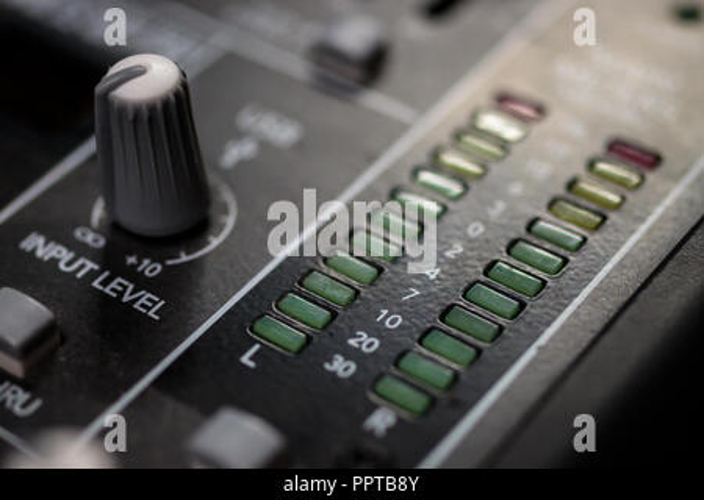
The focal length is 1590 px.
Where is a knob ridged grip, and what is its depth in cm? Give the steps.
Position in the image: (149, 147)
Edge pixels: (135, 57), (163, 235)
Apparent size = √((163 - 135)² + (235 - 57)²) = 180 px
True size ≈ 1.5 cm
Depth = focal length × true size / apparent size = 1590 × 1.5 / 180 = 13.2 cm
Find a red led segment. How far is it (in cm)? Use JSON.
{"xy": [634, 153], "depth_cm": 14.5}
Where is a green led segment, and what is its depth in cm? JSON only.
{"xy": [402, 394], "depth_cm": 12.5}
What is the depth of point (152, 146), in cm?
13.0
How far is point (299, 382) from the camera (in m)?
0.126
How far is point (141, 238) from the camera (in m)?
0.137
